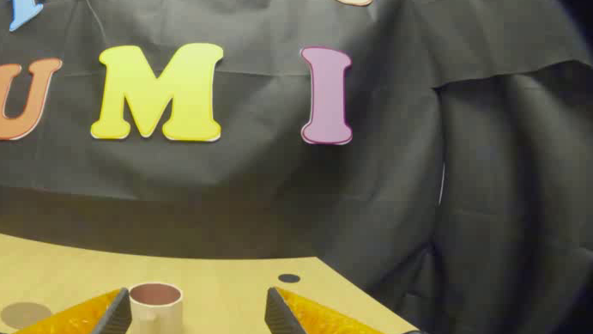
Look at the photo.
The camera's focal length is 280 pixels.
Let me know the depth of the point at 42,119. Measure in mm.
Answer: In camera coordinates, the point at 42,119 has a depth of 507 mm.
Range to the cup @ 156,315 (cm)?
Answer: The distance between the lens and the cup @ 156,315 is 26.1 cm.
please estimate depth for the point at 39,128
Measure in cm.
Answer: The point at 39,128 appears at a camera distance of 50.1 cm.
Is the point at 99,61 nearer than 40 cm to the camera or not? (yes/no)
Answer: no
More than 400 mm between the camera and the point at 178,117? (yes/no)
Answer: yes
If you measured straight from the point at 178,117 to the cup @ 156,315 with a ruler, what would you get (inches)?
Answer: A straight line from the point at 178,117 to the cup @ 156,315 would be 21.6 in long.
